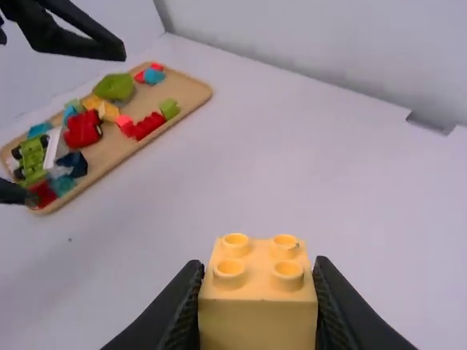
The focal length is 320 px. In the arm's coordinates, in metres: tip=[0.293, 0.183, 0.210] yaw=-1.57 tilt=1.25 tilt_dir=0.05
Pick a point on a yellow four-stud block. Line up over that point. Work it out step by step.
Yellow four-stud block: at (257, 321)
Spot straight below the gripper: (259, 276)
Error right in the picture ≈ 0.000 m
Error up in the picture ≈ -0.014 m
Picture right, in the arm's axes = (cos(yaw), sin(yaw)) = (cos(-1.57), sin(-1.57)) = (0.001, -1.000)
Picture up, in the arm's axes = (-sin(yaw), cos(yaw)) = (1.000, 0.001)
Move = error right · picture right + error up · picture up = 0.000 · (0.001, -1.000) + (-0.014) · (1.000, 0.001) = (-0.014, 0.000) m
New position = tip + move = (0.293, 0.183) + (-0.014, 0.000) = (0.279, 0.183) m
Length of the move = √((-0.014)² + 0.000²) = 0.014 m
Lined up before the move (within 0.02 m)? 0.014 < 0.02, so yes
